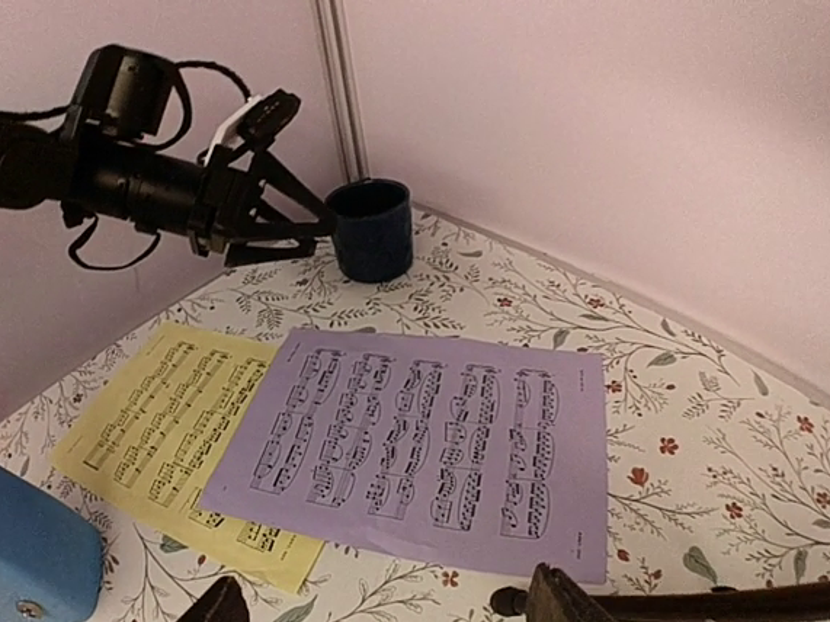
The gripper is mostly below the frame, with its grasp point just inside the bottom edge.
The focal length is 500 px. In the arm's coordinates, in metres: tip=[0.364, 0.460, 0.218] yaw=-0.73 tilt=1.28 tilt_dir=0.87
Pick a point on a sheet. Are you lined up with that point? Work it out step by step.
Sheet: pixel (446, 451)
Going straight down, the gripper lands: below the image
Error right in the image ≈ 0.021 m
Error up in the image ≈ 0.184 m
Image right, in the arm's axes = (cos(yaw), sin(yaw)) = (cos(-0.73), sin(-0.73)) = (0.745, -0.667)
Image up, in the arm's axes = (-sin(yaw), cos(yaw)) = (0.667, 0.745)
Move = error right × image right + error up × image up = 0.021 × (0.745, -0.667) + 0.184 × (0.667, 0.745) = (0.138, 0.123) m
New position = tip + move = (0.364, 0.460) + (0.138, 0.123) = (0.502, 0.583) m
Length of the move = √(0.138² + 0.123²) = 0.185 m
Lined up (within 0.02 m)? 0.185 ≥ 0.02, so no
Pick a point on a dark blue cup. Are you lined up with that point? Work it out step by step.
Dark blue cup: pixel (372, 239)
Going straight down, the gripper lands: below the image
Error right in the image ≈ -0.025 m
Error up in the image ≈ 0.396 m
Image right, in the arm's axes = (cos(yaw), sin(yaw)) = (cos(-0.73), sin(-0.73)) = (0.745, -0.667)
Image up, in the arm's axes = (-sin(yaw), cos(yaw)) = (0.667, 0.745)
Move = error right × image right + error up × image up = -0.025 × (0.745, -0.667) + 0.396 × (0.667, 0.745) = (0.246, 0.312) m
New position = tip + move = (0.364, 0.460) + (0.246, 0.312) = (0.610, 0.772) m
Length of the move = √(0.246² + 0.312²) = 0.397 m
Lined up (within 0.02 m)? 0.397 ≥ 0.02, so no
